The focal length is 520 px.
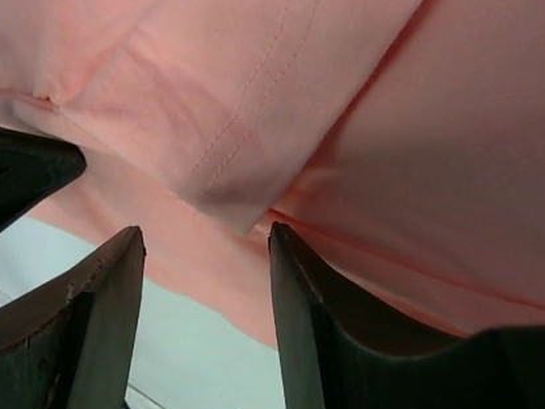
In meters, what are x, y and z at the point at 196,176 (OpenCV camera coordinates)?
(-0.025, -0.009, 0.166)

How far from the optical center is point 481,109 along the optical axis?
0.360 feet

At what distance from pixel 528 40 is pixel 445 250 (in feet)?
0.196

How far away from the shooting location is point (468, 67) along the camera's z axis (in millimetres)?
105

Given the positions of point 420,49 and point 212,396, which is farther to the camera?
point 212,396

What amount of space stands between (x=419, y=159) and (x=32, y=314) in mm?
91

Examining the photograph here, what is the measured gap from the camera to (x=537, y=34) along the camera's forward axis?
9.3 centimetres

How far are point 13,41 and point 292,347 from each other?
0.200 metres

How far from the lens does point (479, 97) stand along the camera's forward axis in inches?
4.25

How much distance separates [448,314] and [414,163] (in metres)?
0.045

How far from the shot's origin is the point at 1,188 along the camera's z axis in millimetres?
241

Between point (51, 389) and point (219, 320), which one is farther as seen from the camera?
point (219, 320)

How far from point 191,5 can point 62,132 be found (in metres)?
0.118

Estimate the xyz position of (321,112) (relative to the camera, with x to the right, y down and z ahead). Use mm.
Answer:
(12, -24, 134)

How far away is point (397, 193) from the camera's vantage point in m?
0.138

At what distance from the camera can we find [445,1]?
0.328ft

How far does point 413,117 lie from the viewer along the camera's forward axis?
12.2cm

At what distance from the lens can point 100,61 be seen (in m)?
0.183

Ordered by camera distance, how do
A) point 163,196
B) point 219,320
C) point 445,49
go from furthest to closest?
point 219,320
point 163,196
point 445,49

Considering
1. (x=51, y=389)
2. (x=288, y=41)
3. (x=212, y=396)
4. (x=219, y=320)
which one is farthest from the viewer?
(x=212, y=396)

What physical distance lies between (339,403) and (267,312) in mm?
134

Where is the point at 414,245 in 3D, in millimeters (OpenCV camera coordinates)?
(38, 11, 143)
